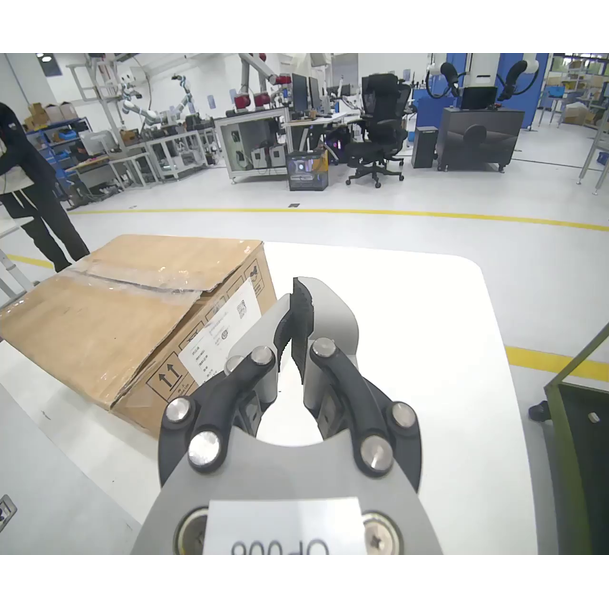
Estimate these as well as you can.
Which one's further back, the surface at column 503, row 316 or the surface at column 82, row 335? the surface at column 503, row 316
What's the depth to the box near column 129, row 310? 23.4 centimetres
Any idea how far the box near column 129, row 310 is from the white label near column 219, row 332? 9.4 centimetres
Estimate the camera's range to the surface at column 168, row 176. 421.1 centimetres
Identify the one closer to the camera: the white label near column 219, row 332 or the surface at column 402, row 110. the white label near column 219, row 332
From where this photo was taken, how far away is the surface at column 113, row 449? 28.7 centimetres
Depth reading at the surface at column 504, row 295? 121.1 centimetres
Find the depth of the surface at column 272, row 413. 29.9 centimetres
